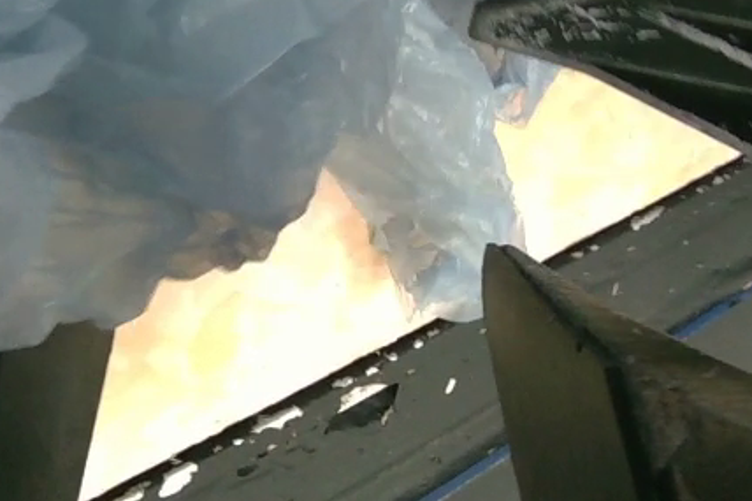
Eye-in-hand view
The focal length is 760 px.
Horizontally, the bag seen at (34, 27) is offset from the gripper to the left.
